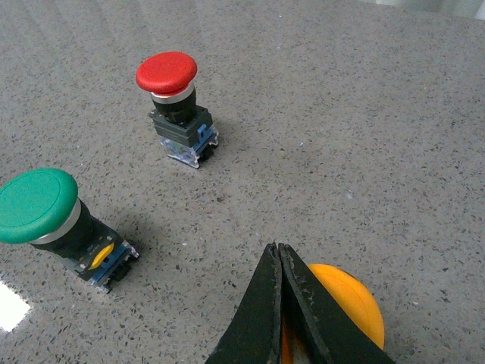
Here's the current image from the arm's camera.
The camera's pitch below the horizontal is 53 deg.
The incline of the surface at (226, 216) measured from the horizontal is 0 deg.
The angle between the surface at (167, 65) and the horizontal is 3 deg.
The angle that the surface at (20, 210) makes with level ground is 2 deg.
